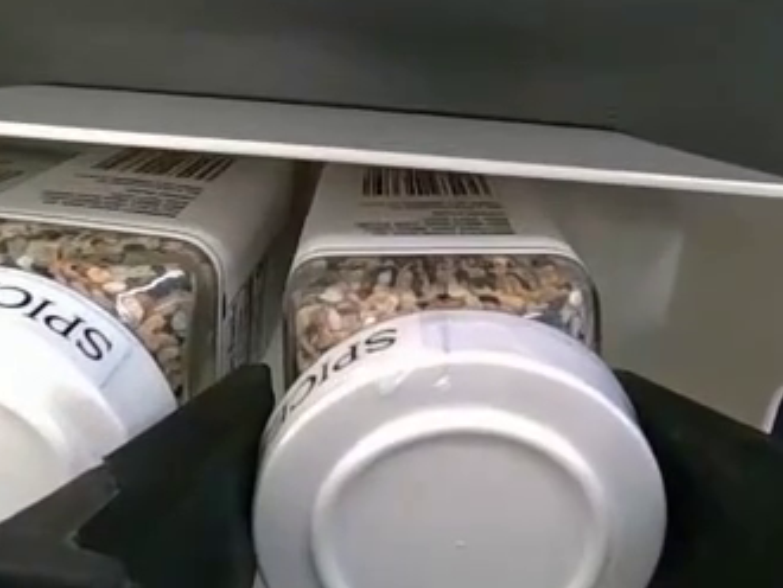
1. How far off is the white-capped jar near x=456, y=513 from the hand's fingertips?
That's about 3.0cm.
